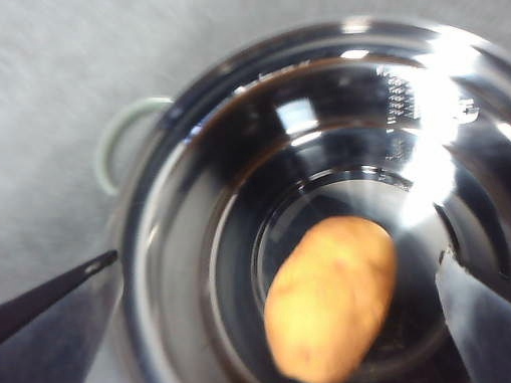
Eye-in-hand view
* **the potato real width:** 6.3 cm.
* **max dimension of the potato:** 9.0 cm.
